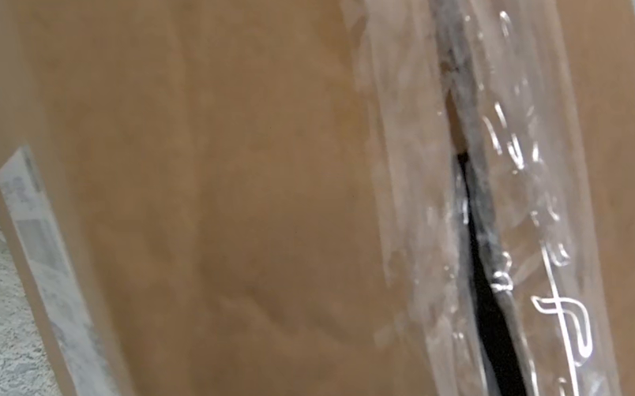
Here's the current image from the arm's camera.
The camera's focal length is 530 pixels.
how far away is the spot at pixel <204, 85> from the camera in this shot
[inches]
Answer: 3.1 in
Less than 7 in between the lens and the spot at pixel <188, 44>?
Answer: Yep
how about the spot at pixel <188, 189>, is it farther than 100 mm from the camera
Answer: Nope
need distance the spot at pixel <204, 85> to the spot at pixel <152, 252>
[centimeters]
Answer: 2.4 cm
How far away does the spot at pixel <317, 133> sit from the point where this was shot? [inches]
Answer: 3.3 in
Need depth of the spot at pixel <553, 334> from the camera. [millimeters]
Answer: 95 mm
